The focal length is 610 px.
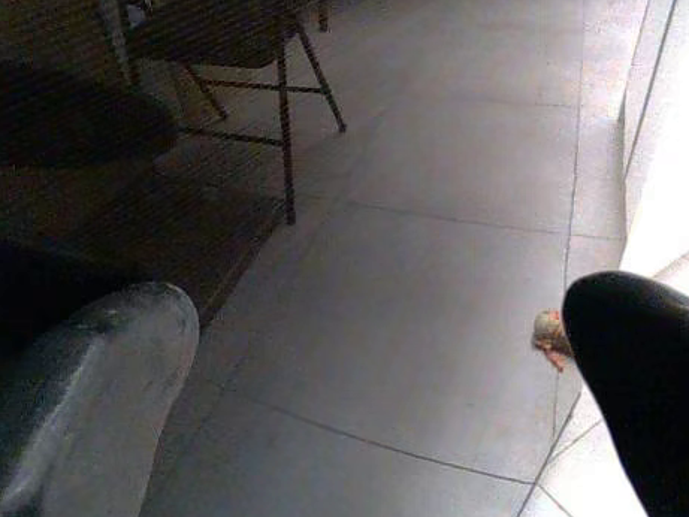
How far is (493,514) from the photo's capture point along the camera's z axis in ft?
3.206

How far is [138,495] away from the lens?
7.6cm

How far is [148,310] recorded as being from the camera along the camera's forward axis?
8.5 centimetres

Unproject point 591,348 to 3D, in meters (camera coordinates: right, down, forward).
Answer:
(0.038, 0.014, 0.094)

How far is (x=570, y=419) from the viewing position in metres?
1.045

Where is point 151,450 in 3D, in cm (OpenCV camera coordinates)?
(-2.6, 2.6, 8.2)

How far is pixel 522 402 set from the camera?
0.907 metres

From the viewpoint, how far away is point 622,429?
0.086 meters

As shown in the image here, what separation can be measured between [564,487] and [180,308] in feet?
3.170

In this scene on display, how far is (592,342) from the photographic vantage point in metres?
0.093

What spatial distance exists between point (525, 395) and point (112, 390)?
89.9 centimetres

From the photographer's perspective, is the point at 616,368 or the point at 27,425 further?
the point at 616,368

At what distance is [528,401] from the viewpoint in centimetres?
91.5

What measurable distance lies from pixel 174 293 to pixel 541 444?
1.057 meters

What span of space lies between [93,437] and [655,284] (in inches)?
3.00

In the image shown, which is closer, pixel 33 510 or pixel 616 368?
pixel 33 510

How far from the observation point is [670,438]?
0.075m

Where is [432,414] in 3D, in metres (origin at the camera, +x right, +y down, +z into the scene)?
(0.122, 0.216, 0.839)
